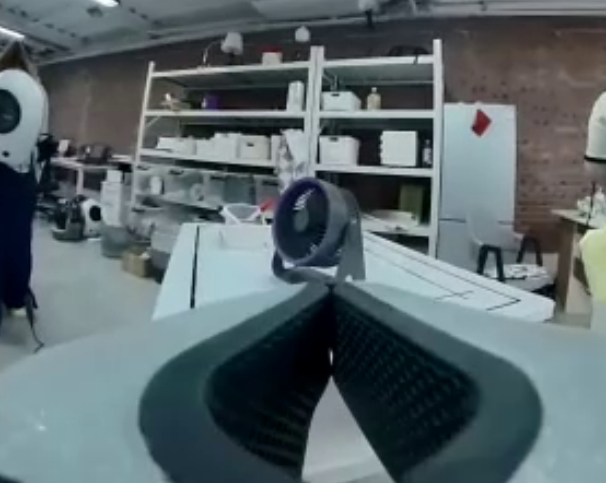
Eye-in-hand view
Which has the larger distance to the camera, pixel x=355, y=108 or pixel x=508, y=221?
pixel x=355, y=108
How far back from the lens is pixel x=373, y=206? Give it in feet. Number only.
9.8
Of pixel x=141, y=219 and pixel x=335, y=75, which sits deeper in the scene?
pixel x=141, y=219
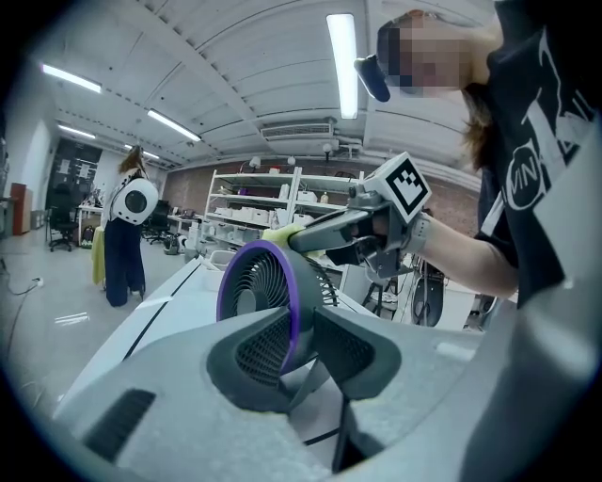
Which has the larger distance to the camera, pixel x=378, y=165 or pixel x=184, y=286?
pixel x=378, y=165
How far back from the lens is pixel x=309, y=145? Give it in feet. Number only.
7.7
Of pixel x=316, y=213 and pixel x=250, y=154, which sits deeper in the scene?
pixel x=250, y=154
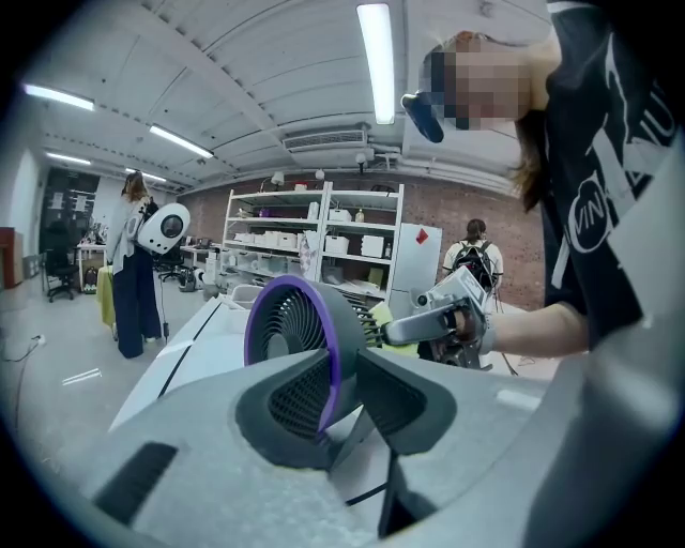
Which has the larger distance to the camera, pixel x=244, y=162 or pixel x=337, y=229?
pixel x=244, y=162
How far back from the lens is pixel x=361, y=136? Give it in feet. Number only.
6.0
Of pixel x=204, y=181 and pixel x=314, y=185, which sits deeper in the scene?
pixel x=204, y=181
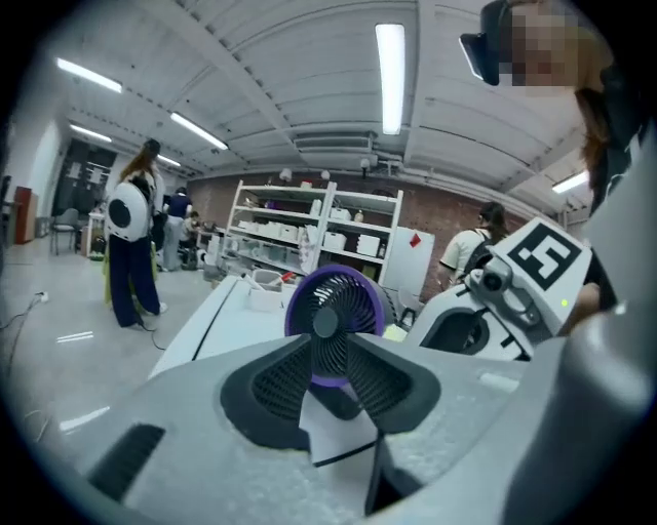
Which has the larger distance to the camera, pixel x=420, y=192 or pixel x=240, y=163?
pixel x=240, y=163
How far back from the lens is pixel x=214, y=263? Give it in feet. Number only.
7.9
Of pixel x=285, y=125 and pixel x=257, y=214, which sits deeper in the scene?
pixel x=257, y=214
